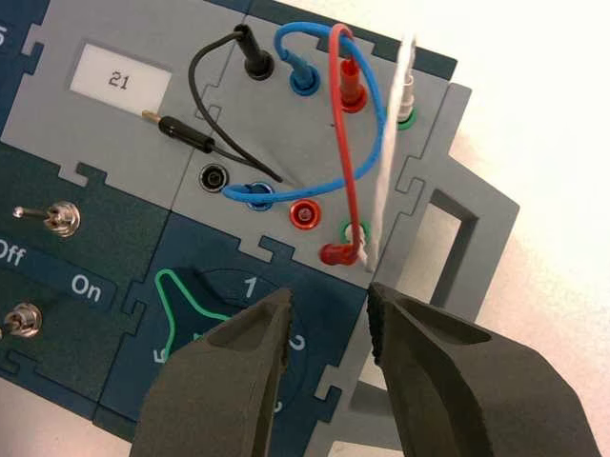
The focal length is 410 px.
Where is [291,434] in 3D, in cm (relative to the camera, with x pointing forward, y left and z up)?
(18.3, 0.6, -9.4)

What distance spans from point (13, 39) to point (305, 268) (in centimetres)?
18.9

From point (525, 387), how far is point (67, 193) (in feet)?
0.68

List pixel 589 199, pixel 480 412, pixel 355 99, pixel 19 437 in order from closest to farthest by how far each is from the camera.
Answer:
pixel 480 412, pixel 355 99, pixel 589 199, pixel 19 437

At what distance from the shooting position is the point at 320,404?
7.17 inches

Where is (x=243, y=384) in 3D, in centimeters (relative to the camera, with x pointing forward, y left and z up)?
(7.4, 1.1, -2.8)

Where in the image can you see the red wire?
(341,253)

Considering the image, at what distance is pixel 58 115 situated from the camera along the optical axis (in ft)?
0.66

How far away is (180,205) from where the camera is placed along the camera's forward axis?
0.19 metres

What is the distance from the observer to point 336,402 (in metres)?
0.18

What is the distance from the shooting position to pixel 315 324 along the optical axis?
18.3 cm

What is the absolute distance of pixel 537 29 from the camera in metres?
0.26

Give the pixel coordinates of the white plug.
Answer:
(407, 101)

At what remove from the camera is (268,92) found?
0.619 ft

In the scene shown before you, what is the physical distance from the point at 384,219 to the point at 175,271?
0.307 feet

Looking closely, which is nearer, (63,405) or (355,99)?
(355,99)

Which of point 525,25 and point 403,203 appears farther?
point 525,25

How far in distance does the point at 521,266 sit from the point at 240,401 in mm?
239

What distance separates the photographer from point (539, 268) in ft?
0.84
